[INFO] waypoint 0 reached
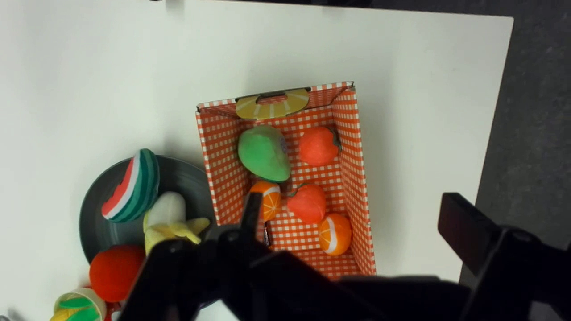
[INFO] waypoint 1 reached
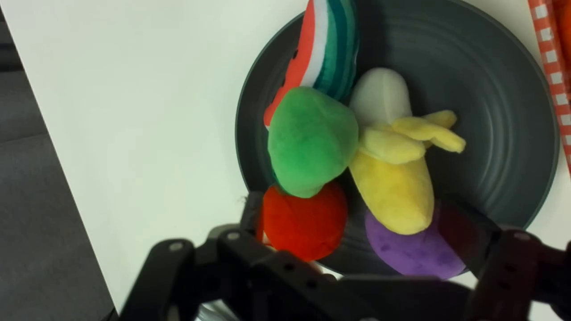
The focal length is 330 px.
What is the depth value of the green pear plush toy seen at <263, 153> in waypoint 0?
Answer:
roughly 409 mm
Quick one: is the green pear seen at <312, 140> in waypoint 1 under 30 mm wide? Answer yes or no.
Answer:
no
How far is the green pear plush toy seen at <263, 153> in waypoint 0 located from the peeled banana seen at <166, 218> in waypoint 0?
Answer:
roughly 171 mm
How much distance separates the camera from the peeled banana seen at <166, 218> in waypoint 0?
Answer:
roughly 455 mm
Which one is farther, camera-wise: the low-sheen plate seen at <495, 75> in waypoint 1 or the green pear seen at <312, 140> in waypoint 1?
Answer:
the low-sheen plate
